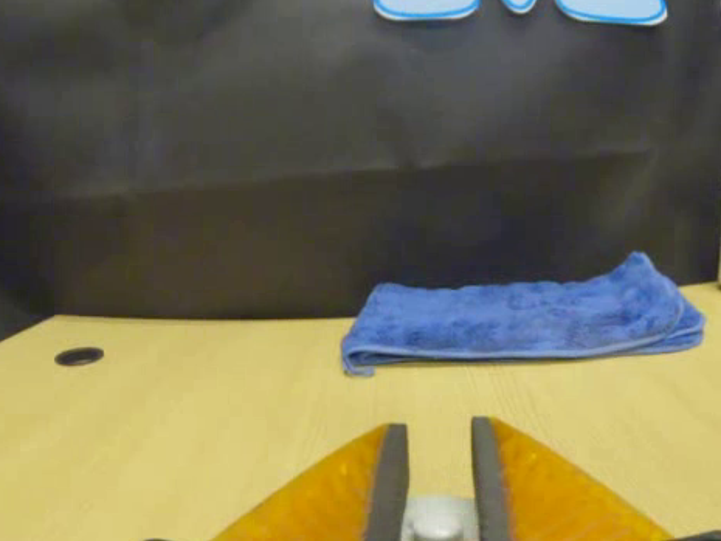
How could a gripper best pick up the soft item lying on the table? Pinch a raised fold and lift
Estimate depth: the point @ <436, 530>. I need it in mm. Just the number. 77
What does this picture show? A folded blue cloth lies on a light wooden table in front of a black backdrop, with the two orange and grey fingers of a gripper in the foreground.
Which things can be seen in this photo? Towel, table, black backdrop, gripper fingers
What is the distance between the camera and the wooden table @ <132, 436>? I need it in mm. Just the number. 353
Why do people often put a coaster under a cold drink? To protect the surface from moisture
